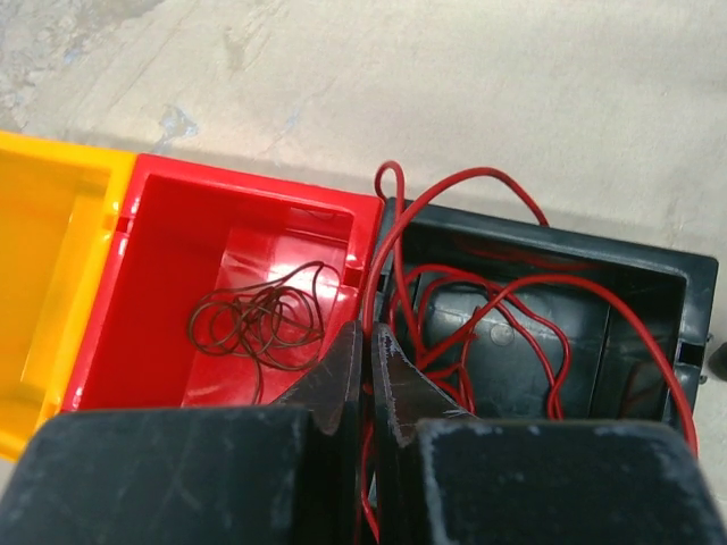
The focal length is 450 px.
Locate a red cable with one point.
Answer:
(389, 167)

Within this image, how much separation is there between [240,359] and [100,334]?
8.1 centimetres

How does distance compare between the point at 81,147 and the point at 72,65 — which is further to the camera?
the point at 72,65

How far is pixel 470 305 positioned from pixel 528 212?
0.196 ft

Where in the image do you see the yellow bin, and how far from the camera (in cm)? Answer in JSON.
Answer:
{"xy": [46, 227], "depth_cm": 28.6}

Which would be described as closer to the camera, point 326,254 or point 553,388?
point 553,388

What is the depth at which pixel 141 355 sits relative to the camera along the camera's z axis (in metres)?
0.22

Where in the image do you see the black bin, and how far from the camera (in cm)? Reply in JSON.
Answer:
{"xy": [636, 274], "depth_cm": 16.2}

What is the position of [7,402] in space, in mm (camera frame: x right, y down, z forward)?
(-228, 77, 276)

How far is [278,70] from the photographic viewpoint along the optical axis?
0.29 meters

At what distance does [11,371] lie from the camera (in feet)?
0.93

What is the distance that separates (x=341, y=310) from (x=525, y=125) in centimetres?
15.7

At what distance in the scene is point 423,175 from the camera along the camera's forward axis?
0.26 m

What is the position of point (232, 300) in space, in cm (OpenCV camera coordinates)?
(-8.3, 1.2, 26.4)

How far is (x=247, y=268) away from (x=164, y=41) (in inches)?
7.09

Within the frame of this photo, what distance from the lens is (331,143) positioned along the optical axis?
0.27 meters

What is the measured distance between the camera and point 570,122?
244mm

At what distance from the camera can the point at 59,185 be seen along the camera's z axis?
0.924 feet

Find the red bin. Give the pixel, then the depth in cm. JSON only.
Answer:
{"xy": [172, 227], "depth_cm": 22.3}

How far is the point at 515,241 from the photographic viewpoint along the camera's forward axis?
0.542ft

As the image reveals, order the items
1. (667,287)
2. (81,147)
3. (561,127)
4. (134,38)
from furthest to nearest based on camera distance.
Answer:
(134,38), (561,127), (81,147), (667,287)
